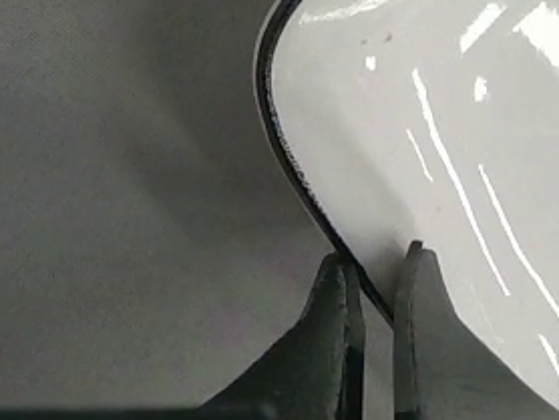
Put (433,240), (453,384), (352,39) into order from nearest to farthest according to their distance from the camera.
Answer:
(453,384) < (352,39) < (433,240)

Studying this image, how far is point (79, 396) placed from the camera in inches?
6.50

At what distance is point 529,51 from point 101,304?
0.100 meters

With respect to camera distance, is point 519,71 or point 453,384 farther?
point 519,71

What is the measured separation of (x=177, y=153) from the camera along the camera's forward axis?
0.495ft

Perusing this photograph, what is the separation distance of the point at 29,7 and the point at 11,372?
0.227 feet

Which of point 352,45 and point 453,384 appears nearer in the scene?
point 453,384

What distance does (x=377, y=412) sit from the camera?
8.5 cm

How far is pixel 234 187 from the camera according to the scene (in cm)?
15.7

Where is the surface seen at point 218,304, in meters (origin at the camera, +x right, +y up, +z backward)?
(-0.012, -0.019, -0.166)

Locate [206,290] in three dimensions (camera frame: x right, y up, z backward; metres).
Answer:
(-0.014, -0.016, -0.164)

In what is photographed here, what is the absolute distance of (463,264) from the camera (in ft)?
0.570

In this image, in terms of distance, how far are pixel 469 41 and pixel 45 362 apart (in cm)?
10.4

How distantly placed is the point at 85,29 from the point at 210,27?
0.021 metres

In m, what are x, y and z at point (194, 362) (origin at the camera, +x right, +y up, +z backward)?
(-0.017, -0.032, -0.170)

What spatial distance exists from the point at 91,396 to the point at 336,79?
80 mm

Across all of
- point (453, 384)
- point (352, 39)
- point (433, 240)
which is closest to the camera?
point (453, 384)

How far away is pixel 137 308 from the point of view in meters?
0.161

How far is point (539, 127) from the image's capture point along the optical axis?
16.6 cm

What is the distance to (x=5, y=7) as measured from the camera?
0.133 m

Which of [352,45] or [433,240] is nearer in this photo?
[352,45]

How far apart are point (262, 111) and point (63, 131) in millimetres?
35

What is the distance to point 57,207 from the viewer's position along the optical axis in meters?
0.149
